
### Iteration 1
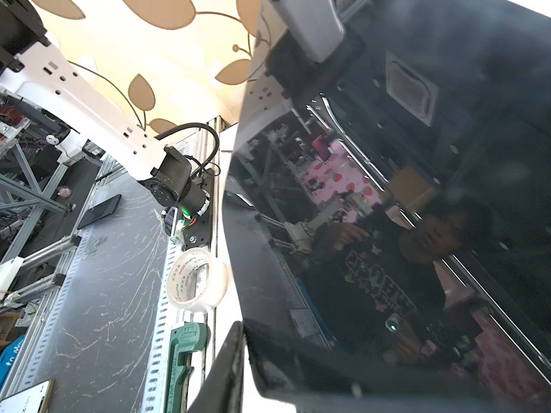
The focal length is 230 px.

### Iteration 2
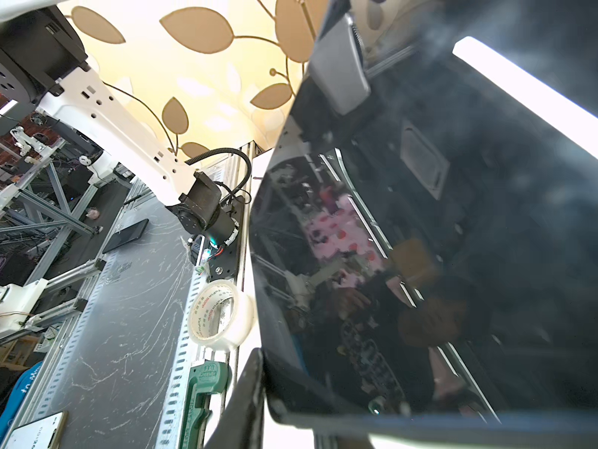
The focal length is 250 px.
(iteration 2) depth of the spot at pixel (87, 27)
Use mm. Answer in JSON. {"estimate_mm": 497}
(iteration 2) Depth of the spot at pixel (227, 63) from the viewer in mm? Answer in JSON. {"estimate_mm": 567}
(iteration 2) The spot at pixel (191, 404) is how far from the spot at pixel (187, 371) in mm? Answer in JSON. {"estimate_mm": 58}
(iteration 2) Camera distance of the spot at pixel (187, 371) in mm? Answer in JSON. {"estimate_mm": 397}
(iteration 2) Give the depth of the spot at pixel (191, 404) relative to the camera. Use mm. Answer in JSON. {"estimate_mm": 348}
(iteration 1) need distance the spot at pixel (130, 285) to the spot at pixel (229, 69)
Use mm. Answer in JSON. {"estimate_mm": 545}
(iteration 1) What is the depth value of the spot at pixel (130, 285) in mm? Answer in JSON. {"estimate_mm": 494}
